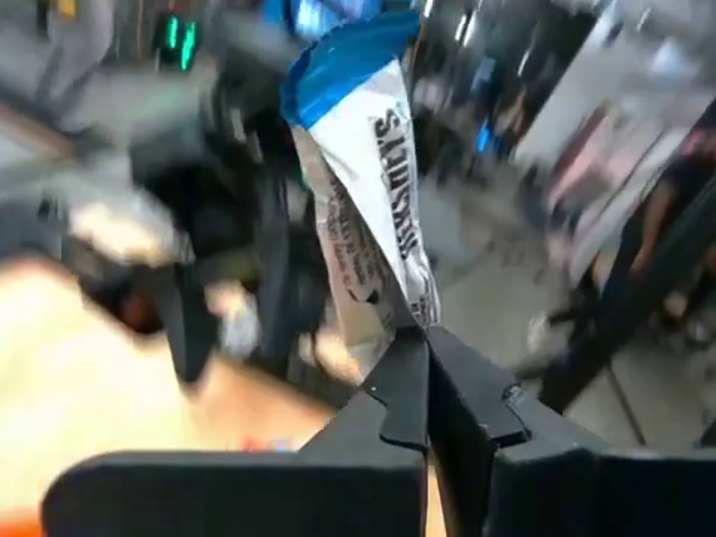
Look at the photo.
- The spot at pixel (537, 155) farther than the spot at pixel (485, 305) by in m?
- Approximately 1.01 m.
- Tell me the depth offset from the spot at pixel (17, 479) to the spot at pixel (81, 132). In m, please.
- By about 2.42 m.
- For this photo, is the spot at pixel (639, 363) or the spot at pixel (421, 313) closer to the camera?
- Closer: the spot at pixel (421, 313)
